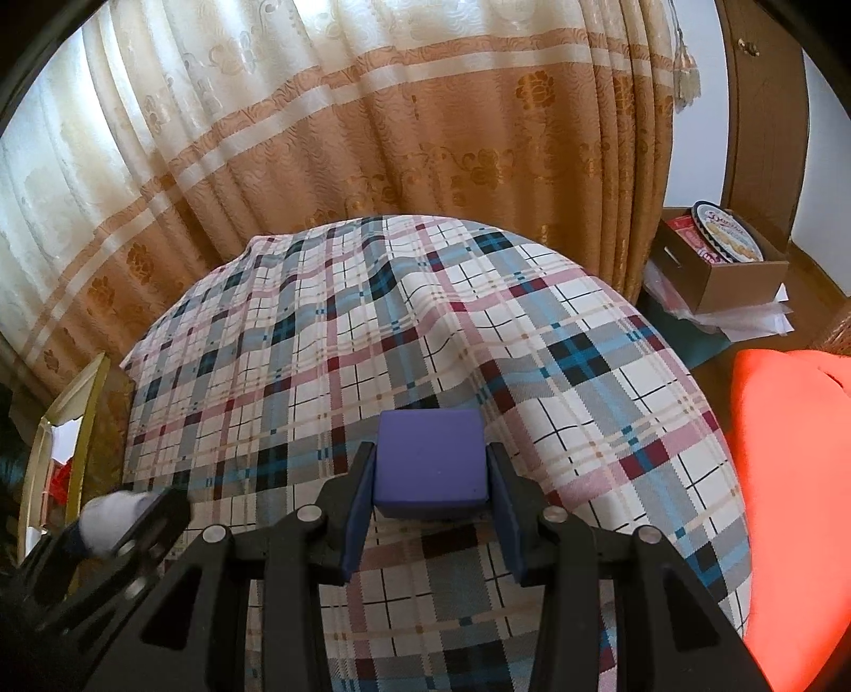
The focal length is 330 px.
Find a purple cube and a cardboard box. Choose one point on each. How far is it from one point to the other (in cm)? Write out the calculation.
Purple cube: pixel (430, 455), depth ≈ 10.8 cm
Cardboard box: pixel (675, 260), depth ≈ 58.3 cm
Gap in the image plane ≈ 64.8 cm
Depth gap = 58.3 − 10.8 = 47.5 cm
Distance = √(gap in the image plane² + depth gap²) = √(64.8² + 47.5²) = 80.3 cm
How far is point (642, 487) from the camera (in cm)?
9.2
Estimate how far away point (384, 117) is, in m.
0.362
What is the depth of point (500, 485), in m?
0.092
